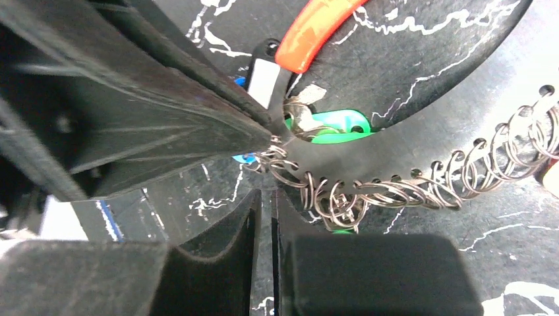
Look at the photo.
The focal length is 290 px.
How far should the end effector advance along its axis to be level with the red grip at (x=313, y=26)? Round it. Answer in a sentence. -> Looking down the gripper's axis, the fingertips are behind the red grip at (x=313, y=26) by 4 cm.
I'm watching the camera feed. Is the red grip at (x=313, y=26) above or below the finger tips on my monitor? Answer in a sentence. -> The red grip at (x=313, y=26) appears above the finger tips in the picture.
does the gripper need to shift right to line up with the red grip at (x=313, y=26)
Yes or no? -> yes
